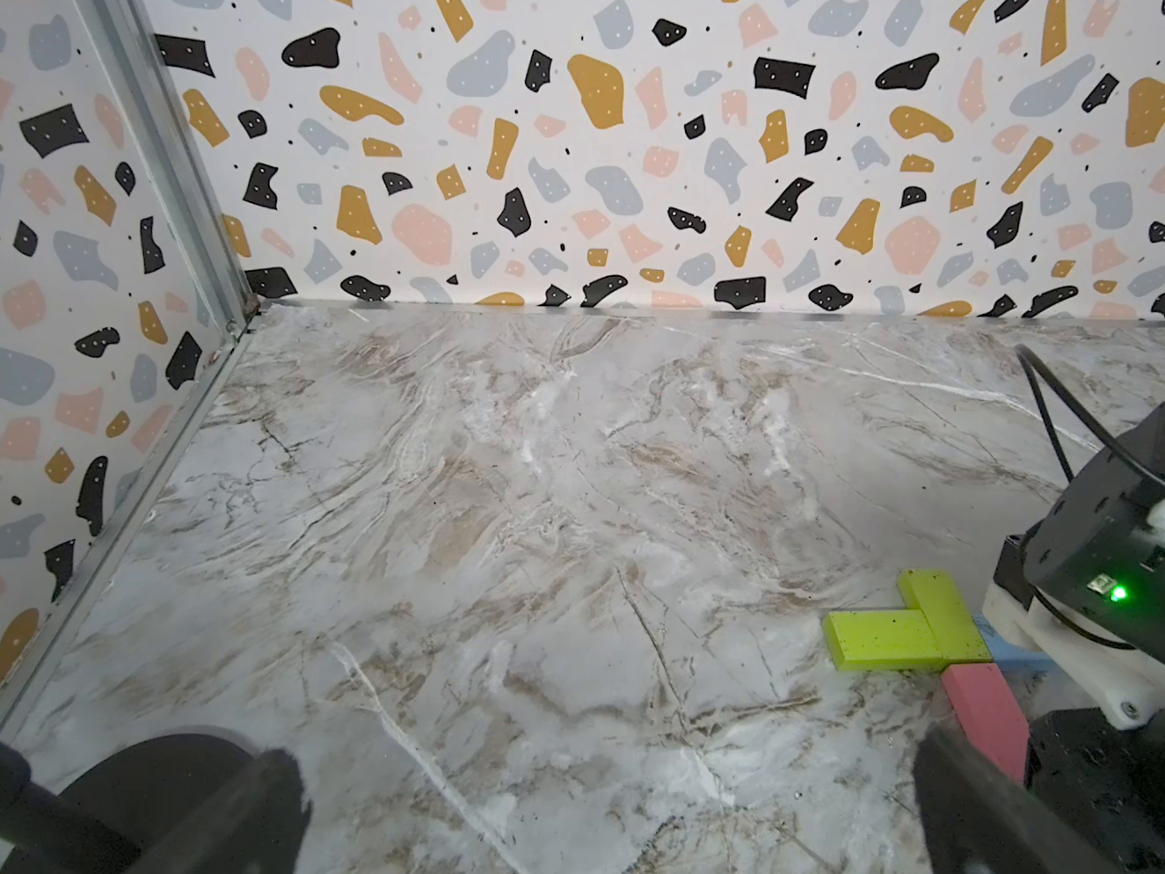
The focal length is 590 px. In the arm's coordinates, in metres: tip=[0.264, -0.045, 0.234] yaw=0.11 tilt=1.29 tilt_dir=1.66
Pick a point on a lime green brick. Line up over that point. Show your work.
Lime green brick: at (929, 591)
Where the gripper would land: below the picture
Offset right in the picture ~ 0.225 m
Offset up in the picture ~ 0.173 m
Picture right, in the arm's axes = (cos(yaw), sin(yaw)) = (cos(0.11), sin(0.11)) = (0.994, 0.110)
Picture up, in the arm's axes = (-sin(yaw), cos(yaw)) = (-0.110, 0.994)
Move = offset right * picture right + offset up * picture up = 0.225 * (0.994, 0.110) + 0.173 * (-0.110, 0.994) = (0.205, 0.197) m
New position = tip + move = (0.264, -0.045) + (0.205, 0.197) = (0.469, 0.152) m
Distance to move = sqrt(0.205**2 + 0.197**2) = 0.284 m
Lined up to begin with (within 0.02 m)? 0.284 >= 0.02, so no
